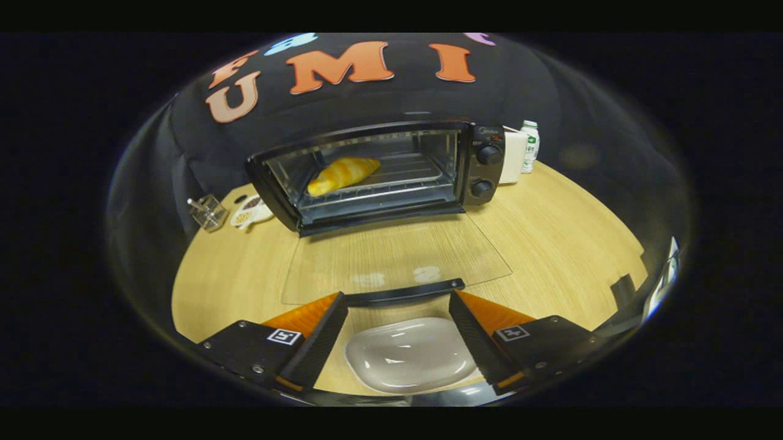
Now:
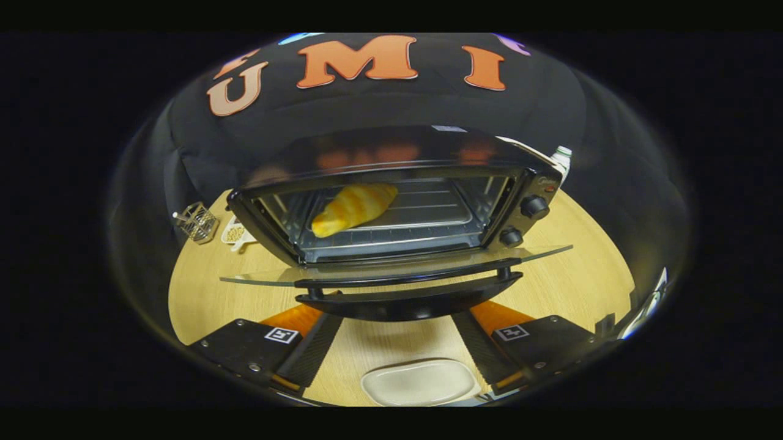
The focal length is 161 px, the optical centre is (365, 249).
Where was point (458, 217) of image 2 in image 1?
[430, 175]
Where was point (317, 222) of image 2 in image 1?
[312, 184]
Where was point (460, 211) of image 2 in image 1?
[432, 171]
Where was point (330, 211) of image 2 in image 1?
[322, 175]
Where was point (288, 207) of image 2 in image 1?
[289, 175]
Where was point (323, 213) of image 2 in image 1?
[317, 178]
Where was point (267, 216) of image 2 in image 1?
[272, 177]
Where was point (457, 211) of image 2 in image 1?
[430, 172]
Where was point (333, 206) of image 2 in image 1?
[325, 171]
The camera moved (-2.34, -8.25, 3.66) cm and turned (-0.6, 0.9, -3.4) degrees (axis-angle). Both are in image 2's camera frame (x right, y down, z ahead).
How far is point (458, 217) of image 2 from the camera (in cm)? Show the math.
Match in image 1: (430, 175)
Lens distortion: too large to triangulate
Depth ~ 21.9 cm
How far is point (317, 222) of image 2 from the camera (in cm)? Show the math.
Match in image 1: (312, 184)
Lens distortion: too large to triangulate
Depth ~ 20.4 cm
